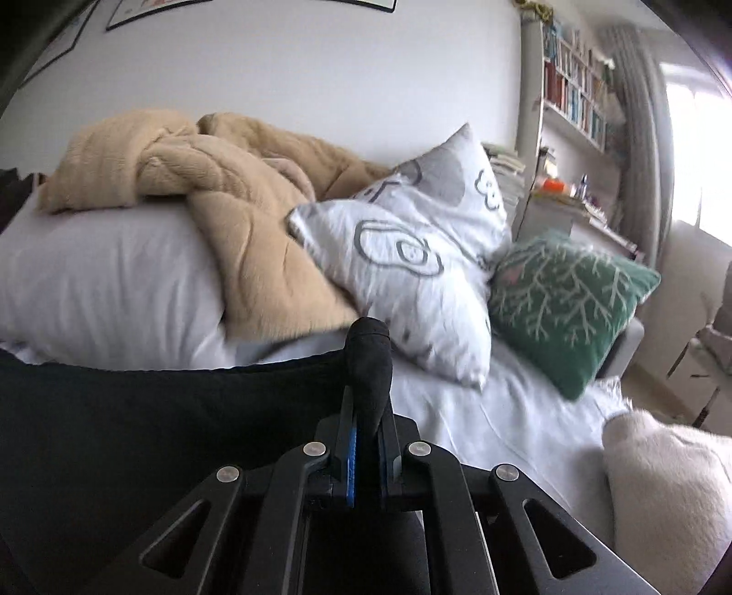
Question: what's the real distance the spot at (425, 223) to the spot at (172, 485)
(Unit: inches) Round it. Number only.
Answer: 22

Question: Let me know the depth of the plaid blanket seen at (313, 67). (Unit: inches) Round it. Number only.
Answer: Not in frame.

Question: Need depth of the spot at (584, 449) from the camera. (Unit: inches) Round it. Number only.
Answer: 10

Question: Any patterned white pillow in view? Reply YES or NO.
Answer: YES.

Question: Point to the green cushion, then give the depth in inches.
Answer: (567, 306), 17 inches

